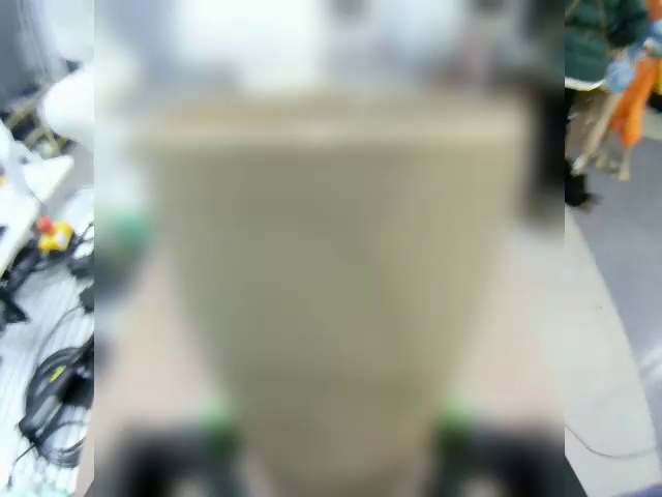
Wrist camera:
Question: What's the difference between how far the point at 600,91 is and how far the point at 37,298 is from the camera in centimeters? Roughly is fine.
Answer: 80 centimeters

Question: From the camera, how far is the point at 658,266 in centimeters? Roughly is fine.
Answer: 160 centimeters

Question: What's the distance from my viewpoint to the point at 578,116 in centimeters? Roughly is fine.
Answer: 167 centimeters

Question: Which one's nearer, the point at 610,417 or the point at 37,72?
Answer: The point at 610,417

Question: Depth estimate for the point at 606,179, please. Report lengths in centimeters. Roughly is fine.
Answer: 211 centimeters

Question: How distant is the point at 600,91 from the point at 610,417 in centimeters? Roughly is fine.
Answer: 159 centimeters

